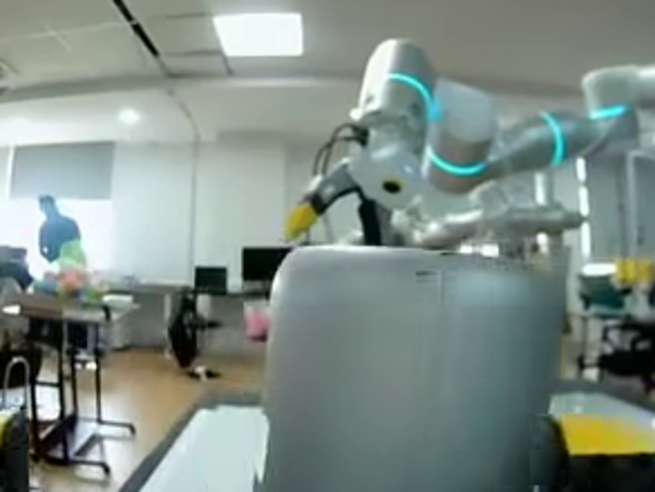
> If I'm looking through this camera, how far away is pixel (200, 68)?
3.7 m
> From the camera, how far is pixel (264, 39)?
3.2 m
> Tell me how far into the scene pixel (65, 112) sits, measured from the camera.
4.1 m
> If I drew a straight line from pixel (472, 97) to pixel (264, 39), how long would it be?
2.9 m
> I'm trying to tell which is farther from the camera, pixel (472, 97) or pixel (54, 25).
pixel (54, 25)
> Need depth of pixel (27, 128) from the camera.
4.2 m
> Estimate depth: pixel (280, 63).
3.7 m
